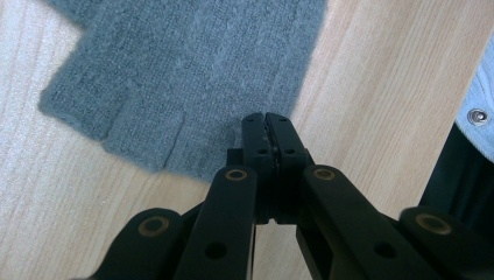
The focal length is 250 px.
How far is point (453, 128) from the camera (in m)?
0.155
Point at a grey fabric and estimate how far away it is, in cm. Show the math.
Pixel: (178, 65)
Opposite edges: (46, 89), (298, 89)
Apparent span = 298 − 46 = 252 px
Actual span ≈ 9.9 cm
Depth = focal length × actual span / apparent span = 250 × 9.9 / 252 = 9.8 cm
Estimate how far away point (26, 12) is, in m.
0.089
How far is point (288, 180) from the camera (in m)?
0.082
